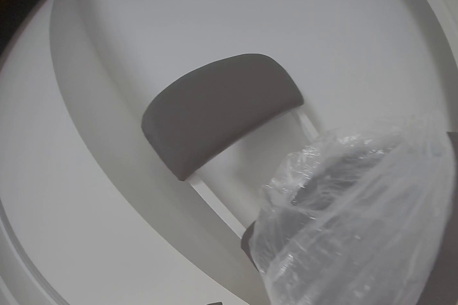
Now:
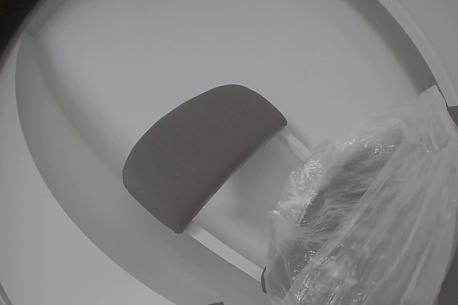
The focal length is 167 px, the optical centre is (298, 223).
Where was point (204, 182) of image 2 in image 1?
[213, 141]
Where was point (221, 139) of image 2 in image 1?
[237, 105]
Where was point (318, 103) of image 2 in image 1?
[341, 90]
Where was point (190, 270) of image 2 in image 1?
[184, 216]
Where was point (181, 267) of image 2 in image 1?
[177, 212]
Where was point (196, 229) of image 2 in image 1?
[197, 181]
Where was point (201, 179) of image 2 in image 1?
[211, 138]
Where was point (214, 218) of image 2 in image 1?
[215, 175]
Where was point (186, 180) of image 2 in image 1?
[197, 136]
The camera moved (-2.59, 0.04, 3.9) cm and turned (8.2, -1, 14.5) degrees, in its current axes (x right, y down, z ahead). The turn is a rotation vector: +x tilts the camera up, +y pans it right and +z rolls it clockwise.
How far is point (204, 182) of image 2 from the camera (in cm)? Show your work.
Same point in image 1: (213, 141)
Lens distortion: too large to triangulate
Depth: about 28.4 cm
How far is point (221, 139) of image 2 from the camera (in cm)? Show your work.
Same point in image 1: (237, 105)
Lens distortion: too large to triangulate
Depth: about 30.4 cm
